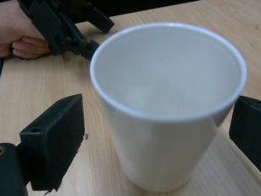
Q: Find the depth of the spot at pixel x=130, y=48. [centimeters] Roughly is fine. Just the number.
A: 12
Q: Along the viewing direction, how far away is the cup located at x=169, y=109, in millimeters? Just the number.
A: 143
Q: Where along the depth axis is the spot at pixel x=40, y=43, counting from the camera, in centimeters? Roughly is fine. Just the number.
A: 25
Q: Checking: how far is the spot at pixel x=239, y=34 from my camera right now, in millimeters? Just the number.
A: 291
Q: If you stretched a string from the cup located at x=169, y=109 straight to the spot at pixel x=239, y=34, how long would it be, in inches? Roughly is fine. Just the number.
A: 9
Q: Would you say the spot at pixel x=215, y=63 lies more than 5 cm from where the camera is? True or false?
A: True.
